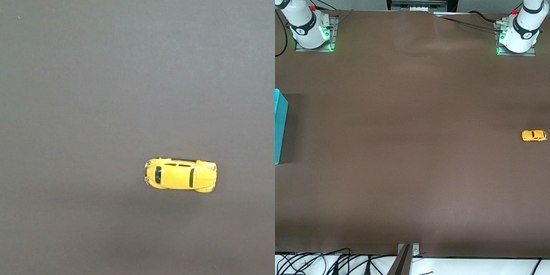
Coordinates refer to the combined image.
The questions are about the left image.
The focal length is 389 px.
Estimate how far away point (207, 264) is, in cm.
63.4
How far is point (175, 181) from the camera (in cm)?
57.3
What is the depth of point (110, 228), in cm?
62.9
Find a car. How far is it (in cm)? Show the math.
Location: (181, 175)
Edges: (145, 173), (217, 177)
Apparent size = √((217 − 145)² + (177 − 173)²) = 72 px
Physical size ≈ 10.8 cm
Distance = focal length × physical size ÷ apparent size = 389 × 10.8 ÷ 72 = 58.4 cm
